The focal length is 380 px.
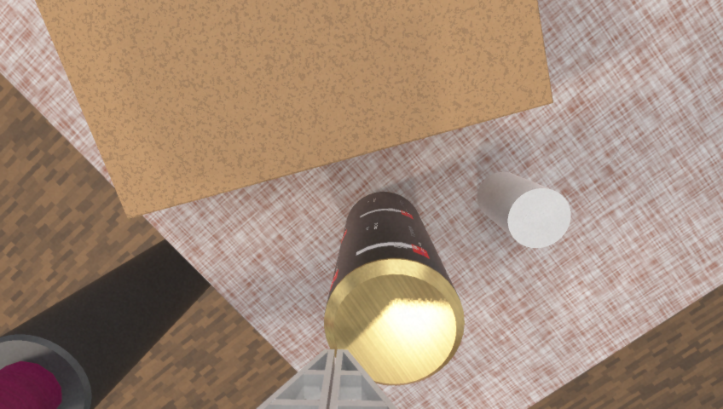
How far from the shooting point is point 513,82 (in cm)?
17.7

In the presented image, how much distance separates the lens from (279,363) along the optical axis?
1302 millimetres

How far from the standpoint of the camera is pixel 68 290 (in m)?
1.259

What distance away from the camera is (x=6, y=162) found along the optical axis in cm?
116.4

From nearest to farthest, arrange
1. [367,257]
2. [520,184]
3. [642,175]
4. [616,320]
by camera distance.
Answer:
[367,257]
[520,184]
[642,175]
[616,320]

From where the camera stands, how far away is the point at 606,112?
9.73 inches

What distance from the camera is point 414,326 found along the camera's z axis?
13.8cm

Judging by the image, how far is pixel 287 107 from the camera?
0.599ft

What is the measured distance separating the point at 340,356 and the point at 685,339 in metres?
1.598

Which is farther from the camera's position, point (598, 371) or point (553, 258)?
point (598, 371)

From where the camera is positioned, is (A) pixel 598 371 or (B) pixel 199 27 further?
(A) pixel 598 371

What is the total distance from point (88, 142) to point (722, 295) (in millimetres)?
1675

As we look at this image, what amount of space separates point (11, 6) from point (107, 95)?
0.138 m

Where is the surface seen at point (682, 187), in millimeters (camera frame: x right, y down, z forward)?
(219, -11, 257)

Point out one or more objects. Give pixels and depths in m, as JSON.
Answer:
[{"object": "cylinder", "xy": [524, 209], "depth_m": 0.202}, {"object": "can", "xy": [392, 295], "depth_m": 0.135}]

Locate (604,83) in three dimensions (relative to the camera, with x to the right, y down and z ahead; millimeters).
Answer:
(157, -78, 243)

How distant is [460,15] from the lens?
0.171 meters

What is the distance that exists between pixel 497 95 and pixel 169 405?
159.4 cm
